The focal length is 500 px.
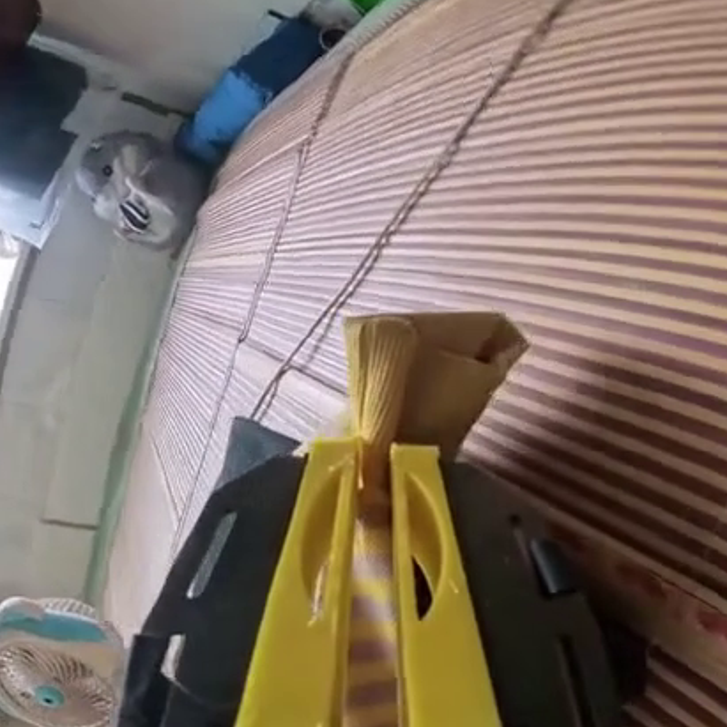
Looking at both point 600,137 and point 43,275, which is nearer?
point 600,137

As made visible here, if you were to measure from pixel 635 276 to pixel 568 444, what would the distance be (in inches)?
3.34

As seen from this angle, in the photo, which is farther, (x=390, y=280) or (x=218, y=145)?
(x=218, y=145)

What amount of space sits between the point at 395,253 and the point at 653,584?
0.30 metres

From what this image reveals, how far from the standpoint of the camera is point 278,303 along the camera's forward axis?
58.8 centimetres

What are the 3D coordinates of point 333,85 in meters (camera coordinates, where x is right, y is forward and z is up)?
(-0.048, 0.701, 0.421)

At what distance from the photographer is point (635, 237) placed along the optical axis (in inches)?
8.45

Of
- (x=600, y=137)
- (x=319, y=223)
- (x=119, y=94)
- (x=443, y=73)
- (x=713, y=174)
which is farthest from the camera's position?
(x=119, y=94)

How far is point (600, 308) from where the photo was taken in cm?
22.2

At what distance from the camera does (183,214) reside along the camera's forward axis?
1.44 meters

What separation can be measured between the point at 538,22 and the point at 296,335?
0.36m

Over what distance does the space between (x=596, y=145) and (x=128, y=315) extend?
174.9cm

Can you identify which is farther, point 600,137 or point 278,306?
point 278,306

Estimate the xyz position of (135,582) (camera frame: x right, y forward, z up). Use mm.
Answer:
(-499, 930, -450)

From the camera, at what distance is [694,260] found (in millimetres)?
187

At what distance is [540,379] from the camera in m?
0.24

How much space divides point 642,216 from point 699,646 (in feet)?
0.63

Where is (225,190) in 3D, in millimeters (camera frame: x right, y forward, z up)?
(-334, 1170, 428)

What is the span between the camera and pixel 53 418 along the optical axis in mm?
1661

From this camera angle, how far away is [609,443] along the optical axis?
19.7cm

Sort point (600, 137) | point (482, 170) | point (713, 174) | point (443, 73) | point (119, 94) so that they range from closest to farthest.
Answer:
point (713, 174), point (600, 137), point (482, 170), point (443, 73), point (119, 94)

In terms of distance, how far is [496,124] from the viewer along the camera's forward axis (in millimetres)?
329

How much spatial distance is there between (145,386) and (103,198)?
632 millimetres
